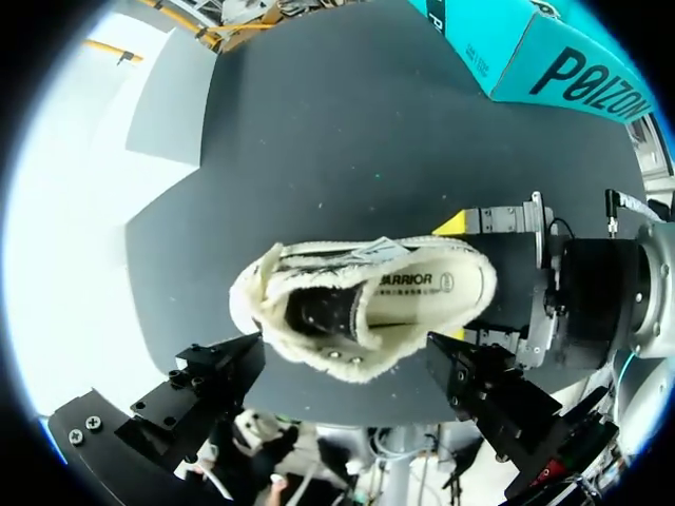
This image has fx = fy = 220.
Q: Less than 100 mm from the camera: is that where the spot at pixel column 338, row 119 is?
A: no
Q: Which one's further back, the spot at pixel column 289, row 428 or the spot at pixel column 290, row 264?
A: the spot at pixel column 289, row 428
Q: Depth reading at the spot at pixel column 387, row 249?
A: about 170 mm
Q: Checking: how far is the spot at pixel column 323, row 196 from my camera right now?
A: about 230 mm
